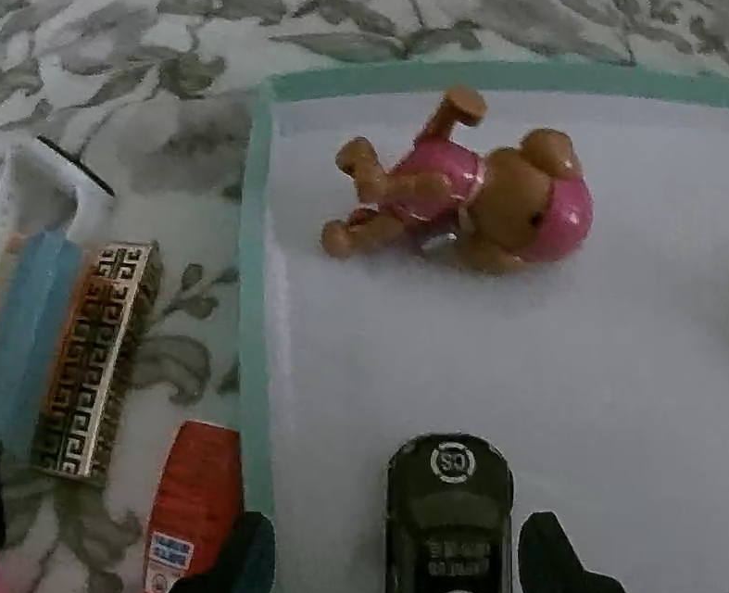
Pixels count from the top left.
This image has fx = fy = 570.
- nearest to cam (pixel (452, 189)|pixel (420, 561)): pixel (420, 561)
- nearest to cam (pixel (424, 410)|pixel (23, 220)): pixel (424, 410)
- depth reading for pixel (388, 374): 16.8 centimeters
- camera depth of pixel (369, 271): 18.5 centimeters
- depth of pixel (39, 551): 14.7 centimeters
